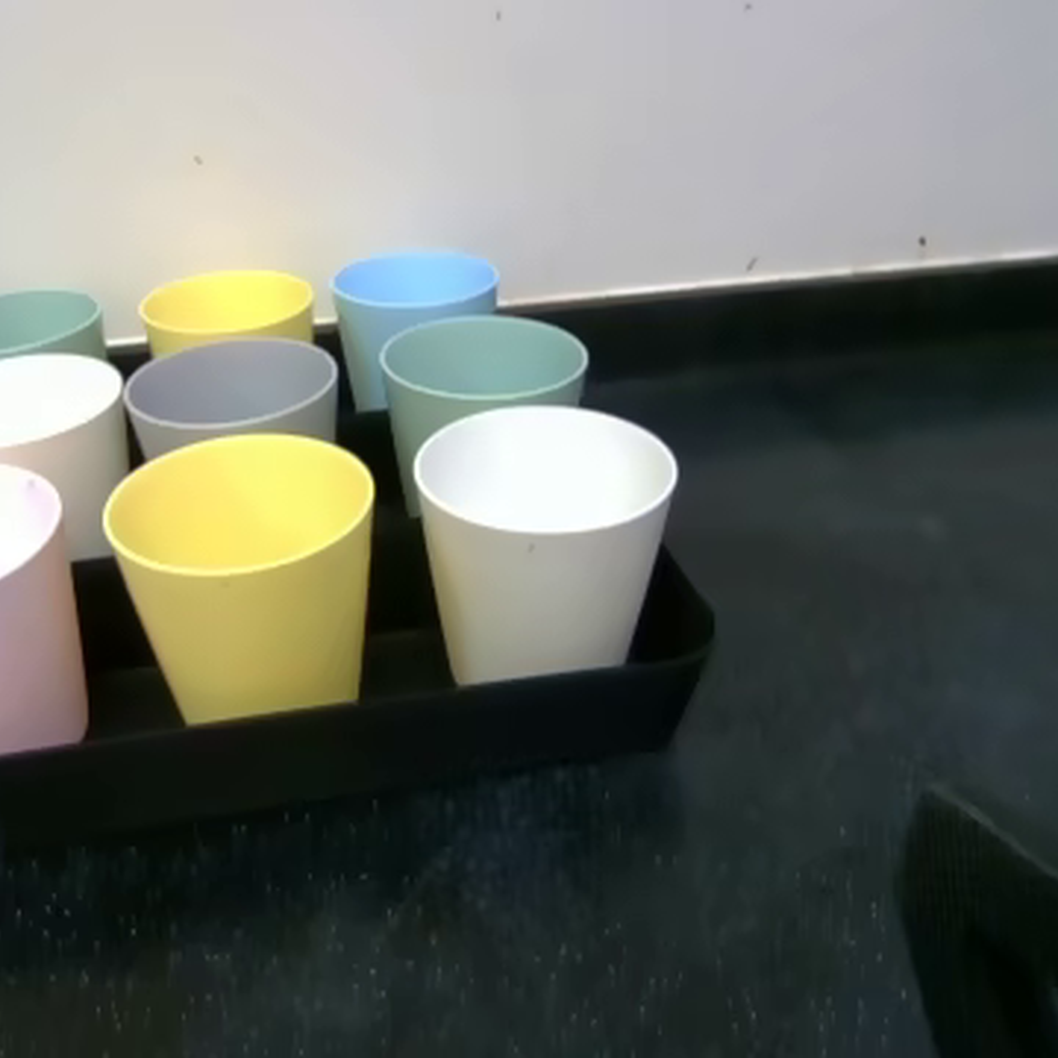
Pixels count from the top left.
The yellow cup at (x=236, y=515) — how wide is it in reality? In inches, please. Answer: Somewhere near 2.5in.
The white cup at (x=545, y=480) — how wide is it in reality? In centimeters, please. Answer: Maybe 6.3cm.
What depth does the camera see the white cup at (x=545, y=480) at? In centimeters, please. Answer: I'd estimate 30.0cm.
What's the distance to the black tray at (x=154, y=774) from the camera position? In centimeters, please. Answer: About 26.5cm from the camera.
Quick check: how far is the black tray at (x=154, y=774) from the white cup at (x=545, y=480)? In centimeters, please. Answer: About 14.6cm, straight-line.
